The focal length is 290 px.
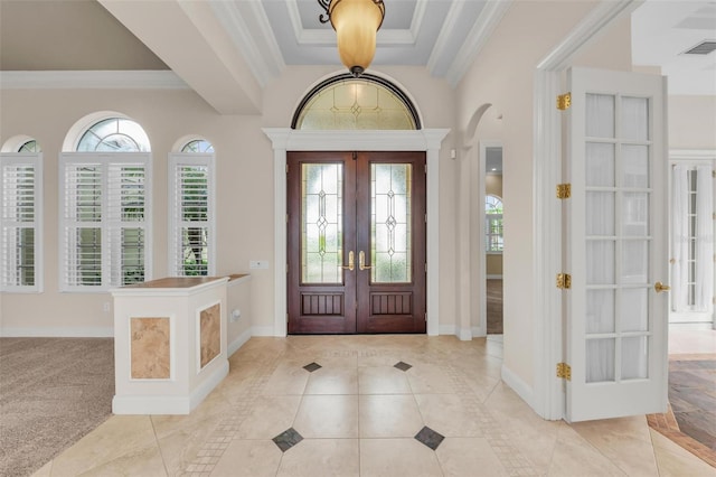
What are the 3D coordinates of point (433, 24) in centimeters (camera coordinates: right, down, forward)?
(81, -231, 313)

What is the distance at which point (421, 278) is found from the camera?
396 centimetres

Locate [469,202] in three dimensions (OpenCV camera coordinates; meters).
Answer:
(1.49, -0.49, 3.89)

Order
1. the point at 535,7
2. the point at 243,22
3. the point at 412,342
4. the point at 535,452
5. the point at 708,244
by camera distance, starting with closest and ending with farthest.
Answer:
1. the point at 535,452
2. the point at 535,7
3. the point at 243,22
4. the point at 412,342
5. the point at 708,244

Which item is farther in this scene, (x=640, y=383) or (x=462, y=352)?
(x=462, y=352)

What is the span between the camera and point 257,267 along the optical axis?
155 inches

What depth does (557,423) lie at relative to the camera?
2.07 m

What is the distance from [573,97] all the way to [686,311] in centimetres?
466

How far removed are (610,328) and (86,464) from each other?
11.5 ft

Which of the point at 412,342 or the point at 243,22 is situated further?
the point at 412,342

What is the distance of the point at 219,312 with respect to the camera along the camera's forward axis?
274 centimetres

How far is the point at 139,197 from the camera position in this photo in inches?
160

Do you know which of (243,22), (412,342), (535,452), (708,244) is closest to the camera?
(535,452)

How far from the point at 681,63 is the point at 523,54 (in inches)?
121

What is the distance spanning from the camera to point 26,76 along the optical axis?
3980 millimetres

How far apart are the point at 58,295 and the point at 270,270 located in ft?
9.66

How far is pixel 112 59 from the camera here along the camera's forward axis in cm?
371

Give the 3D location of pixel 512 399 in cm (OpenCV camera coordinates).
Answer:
(127, 132, 239)

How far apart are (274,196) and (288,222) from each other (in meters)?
0.38

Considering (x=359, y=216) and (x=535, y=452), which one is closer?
(x=535, y=452)

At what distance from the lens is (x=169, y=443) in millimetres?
1903

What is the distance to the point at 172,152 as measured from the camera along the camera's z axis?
13.2ft

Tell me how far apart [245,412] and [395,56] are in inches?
164
